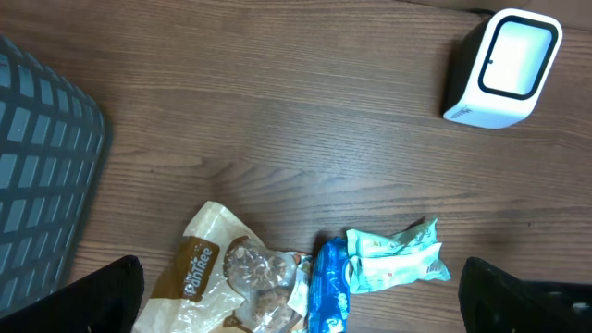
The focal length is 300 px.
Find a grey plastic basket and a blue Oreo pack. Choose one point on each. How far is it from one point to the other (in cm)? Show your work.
Grey plastic basket: pixel (54, 126), depth ≈ 26.8 cm
Blue Oreo pack: pixel (329, 286), depth ≈ 35.0 cm
Gap across the image ≈ 31.2 cm
Depth gap = 35.0 - 26.8 = 8.2 cm
Straight-line distance = √(gap across the image² + depth gap²) = √(31.2² + 8.2²) = 32.3 cm
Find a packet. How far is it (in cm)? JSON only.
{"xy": [231, 289], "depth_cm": 34.9}
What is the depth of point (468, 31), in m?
0.424
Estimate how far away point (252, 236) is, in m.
0.367
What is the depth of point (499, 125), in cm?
39.0
